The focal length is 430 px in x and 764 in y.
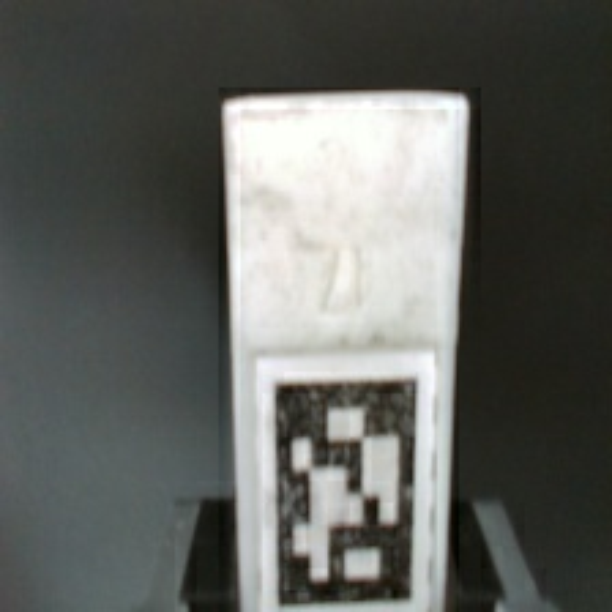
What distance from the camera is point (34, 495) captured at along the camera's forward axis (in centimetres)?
11.0

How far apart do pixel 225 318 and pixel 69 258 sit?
3.7 cm

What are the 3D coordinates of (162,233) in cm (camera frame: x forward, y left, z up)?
(10.4, 3.5, 0.9)

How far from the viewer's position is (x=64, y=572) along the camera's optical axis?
11.3 centimetres

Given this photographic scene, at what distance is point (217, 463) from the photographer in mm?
113

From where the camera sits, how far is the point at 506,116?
107 mm

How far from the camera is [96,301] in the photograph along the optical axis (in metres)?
0.105

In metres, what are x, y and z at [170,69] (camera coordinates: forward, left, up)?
(0.099, 0.032, 0.030)

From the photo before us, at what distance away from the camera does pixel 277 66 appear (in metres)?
0.101

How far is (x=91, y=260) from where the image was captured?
10.3 cm

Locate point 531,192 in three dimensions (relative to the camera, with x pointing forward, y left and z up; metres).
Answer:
(0.110, -0.056, 0.016)

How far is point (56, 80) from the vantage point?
97 millimetres

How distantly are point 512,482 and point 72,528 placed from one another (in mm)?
118

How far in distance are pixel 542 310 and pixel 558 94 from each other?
0.102 ft

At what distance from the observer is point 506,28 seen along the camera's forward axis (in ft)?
0.341

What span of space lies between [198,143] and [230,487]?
1.99 inches

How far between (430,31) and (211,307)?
0.065m
